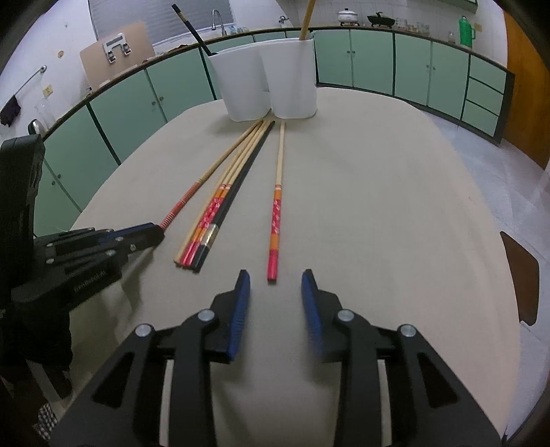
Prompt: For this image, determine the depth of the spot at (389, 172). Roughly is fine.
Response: 18 centimeters or so.

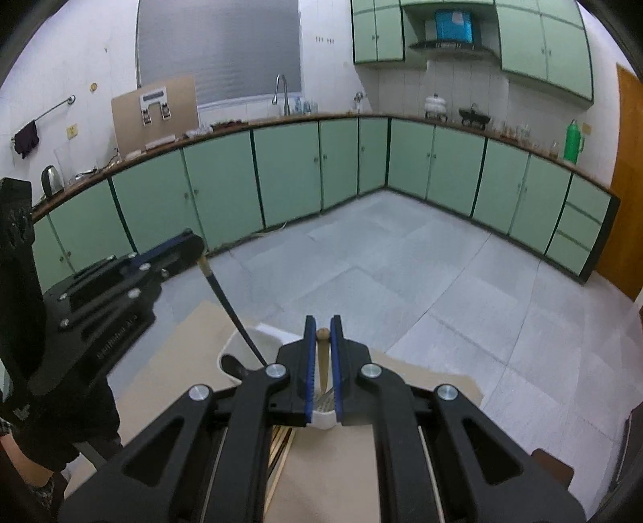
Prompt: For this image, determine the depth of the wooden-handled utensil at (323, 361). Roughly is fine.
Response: 12 centimeters or so.

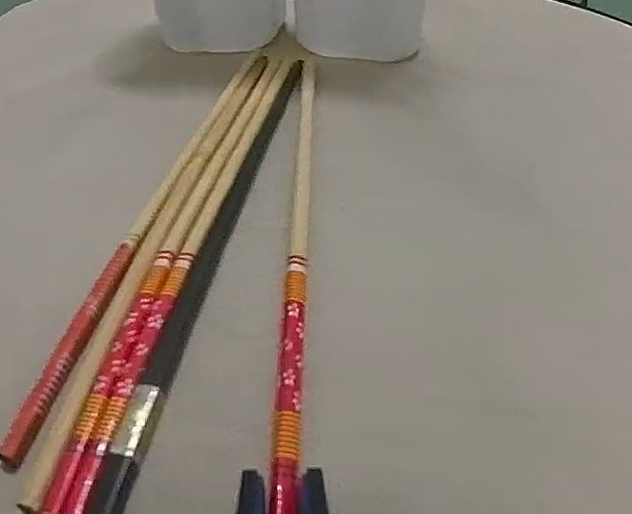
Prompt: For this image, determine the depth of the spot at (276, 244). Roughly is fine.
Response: 19 centimeters or so.

